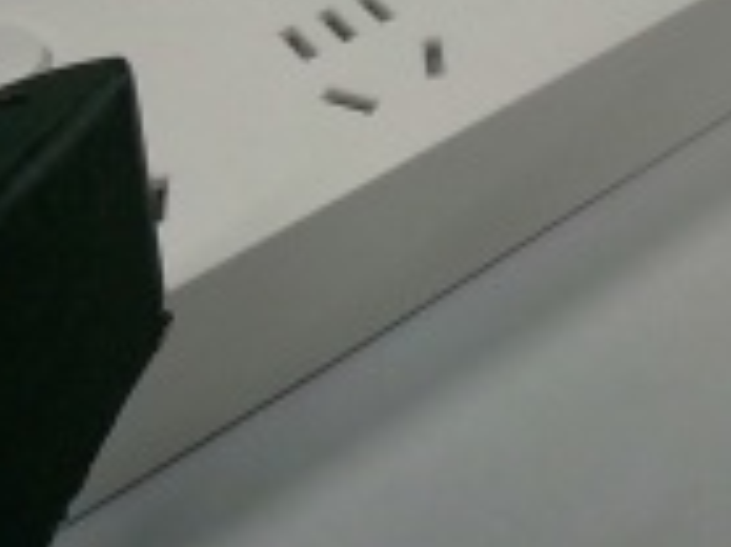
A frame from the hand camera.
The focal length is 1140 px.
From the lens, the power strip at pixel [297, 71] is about 6.2 inches away.
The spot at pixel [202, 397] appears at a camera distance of 6.0 inches.
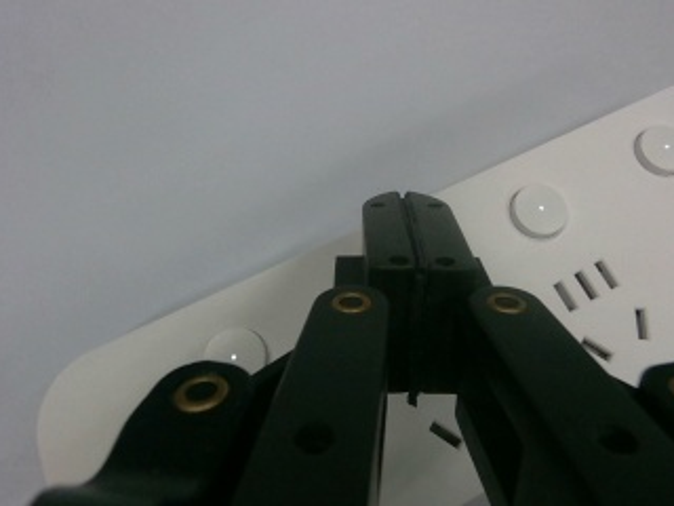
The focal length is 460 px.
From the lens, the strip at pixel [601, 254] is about 4.3 inches away.
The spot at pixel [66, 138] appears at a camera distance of 6.4 inches.
